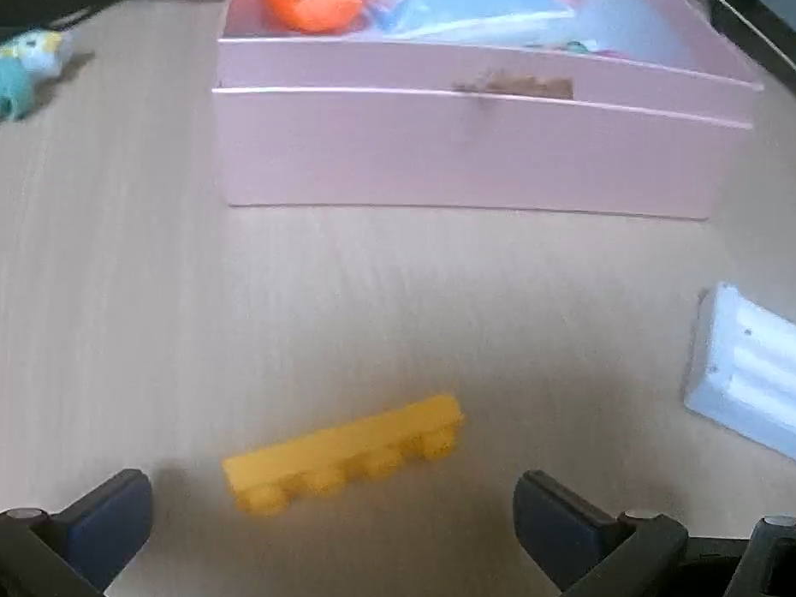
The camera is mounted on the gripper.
If the white battery charger were slid straight toward the teal toy, would it move left or right across the image?
left
Suppose a cable pulls the teal toy and the yellow brick at column 345, row 451 toward the lens at the same speed. Does the yellow brick at column 345, row 451 arrive first?
yes
Tracing a straight line with your finger from the yellow brick at column 345, row 451 toward the teal toy, do you move right or left?
left
The arm sets a ruler down so it separates the yellow brick at column 345, row 451 from the white battery charger. Which side of the ruler is the white battery charger on in the image, right or left?
right
If you index the photo as a matrix with rows counted from the top, does the white battery charger sit in a later row than the teal toy?
yes
